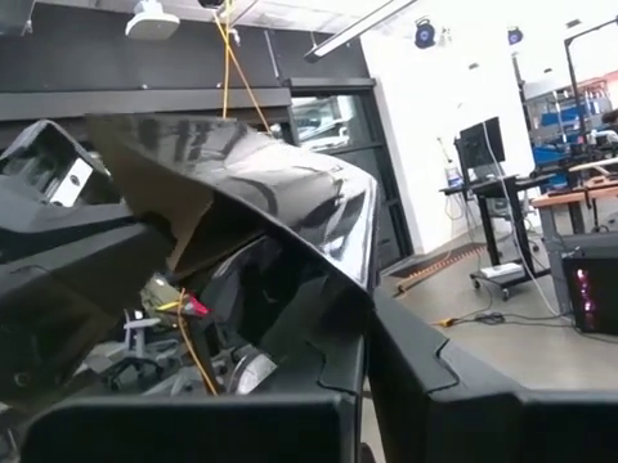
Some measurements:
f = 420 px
**Question:** How far does the camera sit from the spot at column 236, row 71?
**Answer:** It's about 4.00 m away.

**Question:** camera to the spot at column 140, row 355 distance pls
**Answer:** The camera is 2.97 m from the spot at column 140, row 355.

**Question:** Give the 3D distance separating the spot at column 586, row 331 and the spot at column 533, row 48.
**Answer:** Roughly 3.55 m in a straight line.

**Question:** Which is farther from the spot the photo was taken from, the spot at column 280, row 27 or the spot at column 551, row 229?
**Answer:** My answer is the spot at column 280, row 27.

